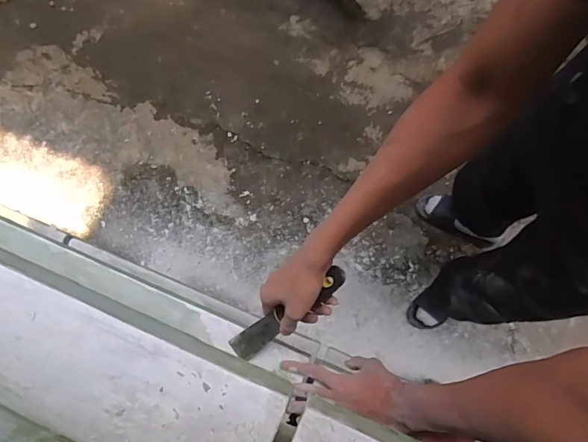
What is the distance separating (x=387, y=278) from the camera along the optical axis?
4.616 ft

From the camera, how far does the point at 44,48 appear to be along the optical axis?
1.63m

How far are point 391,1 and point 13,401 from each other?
1.63m

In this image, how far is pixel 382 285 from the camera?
140.0 centimetres

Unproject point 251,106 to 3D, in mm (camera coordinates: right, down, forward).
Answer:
(-161, -437, 1600)

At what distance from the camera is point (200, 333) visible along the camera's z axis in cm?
60.1

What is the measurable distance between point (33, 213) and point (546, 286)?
5.161 ft

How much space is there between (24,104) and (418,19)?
151.1 centimetres

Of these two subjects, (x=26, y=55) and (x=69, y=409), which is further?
(x=26, y=55)

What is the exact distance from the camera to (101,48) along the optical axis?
1.68 m

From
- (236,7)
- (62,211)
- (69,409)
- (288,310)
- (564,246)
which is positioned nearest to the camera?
(69,409)

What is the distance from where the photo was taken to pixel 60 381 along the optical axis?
329mm

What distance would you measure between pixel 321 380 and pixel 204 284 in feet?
2.98

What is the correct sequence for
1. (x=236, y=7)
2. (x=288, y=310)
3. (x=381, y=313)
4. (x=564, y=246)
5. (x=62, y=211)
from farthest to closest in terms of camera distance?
(x=236, y=7) > (x=62, y=211) > (x=381, y=313) > (x=564, y=246) > (x=288, y=310)

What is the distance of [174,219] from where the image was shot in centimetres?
149.7

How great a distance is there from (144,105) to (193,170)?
13.22 inches

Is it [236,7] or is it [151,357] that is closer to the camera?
[151,357]

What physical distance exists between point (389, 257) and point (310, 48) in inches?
33.78

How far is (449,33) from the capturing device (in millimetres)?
1539

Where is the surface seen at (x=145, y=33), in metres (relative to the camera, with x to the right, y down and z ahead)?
(-0.618, -0.778, 1.740)

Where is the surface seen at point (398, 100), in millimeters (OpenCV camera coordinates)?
(382, -442, 1538)

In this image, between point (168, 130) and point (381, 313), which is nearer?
point (381, 313)

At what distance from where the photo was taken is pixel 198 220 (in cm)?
149.5
